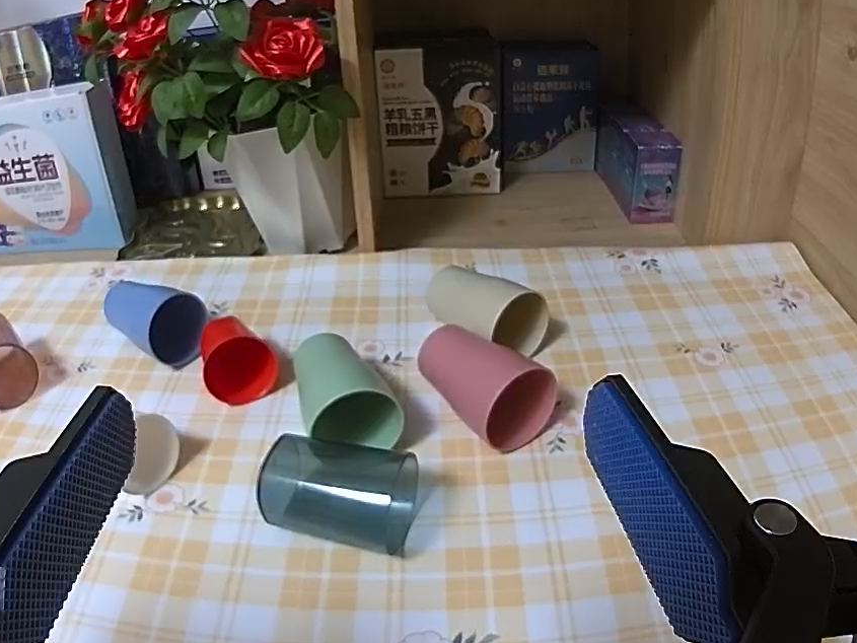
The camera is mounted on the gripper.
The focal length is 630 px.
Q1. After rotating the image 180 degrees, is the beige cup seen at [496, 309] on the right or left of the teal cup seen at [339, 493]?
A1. left

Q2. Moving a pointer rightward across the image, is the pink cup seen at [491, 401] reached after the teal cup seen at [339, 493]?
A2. yes

